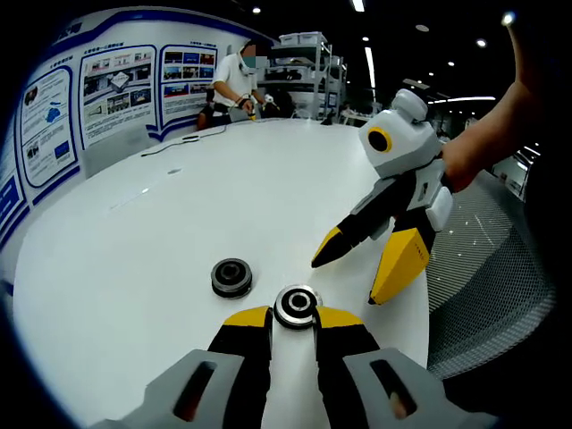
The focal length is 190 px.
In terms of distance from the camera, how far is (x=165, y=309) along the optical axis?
14.8cm

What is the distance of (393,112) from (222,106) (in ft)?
5.459

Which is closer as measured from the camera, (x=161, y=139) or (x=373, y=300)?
(x=373, y=300)

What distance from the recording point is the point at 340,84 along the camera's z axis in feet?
9.064

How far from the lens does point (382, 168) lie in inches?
6.98

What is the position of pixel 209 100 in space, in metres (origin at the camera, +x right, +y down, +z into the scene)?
(-1.110, -1.644, 2.084)

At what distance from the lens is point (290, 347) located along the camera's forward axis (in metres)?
0.135

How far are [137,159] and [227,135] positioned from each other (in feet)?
1.546

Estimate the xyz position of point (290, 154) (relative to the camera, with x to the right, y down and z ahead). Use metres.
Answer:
(0.004, -0.205, 0.575)

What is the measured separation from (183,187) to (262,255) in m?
0.272

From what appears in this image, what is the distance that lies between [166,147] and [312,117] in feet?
6.646

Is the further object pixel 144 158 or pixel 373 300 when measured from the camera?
pixel 144 158

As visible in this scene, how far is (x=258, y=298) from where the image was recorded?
17.6 cm

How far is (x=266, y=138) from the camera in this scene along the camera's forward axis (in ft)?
2.562

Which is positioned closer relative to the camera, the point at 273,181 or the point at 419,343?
the point at 419,343

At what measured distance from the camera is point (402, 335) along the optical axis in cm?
13.6

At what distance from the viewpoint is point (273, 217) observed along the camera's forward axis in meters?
0.289
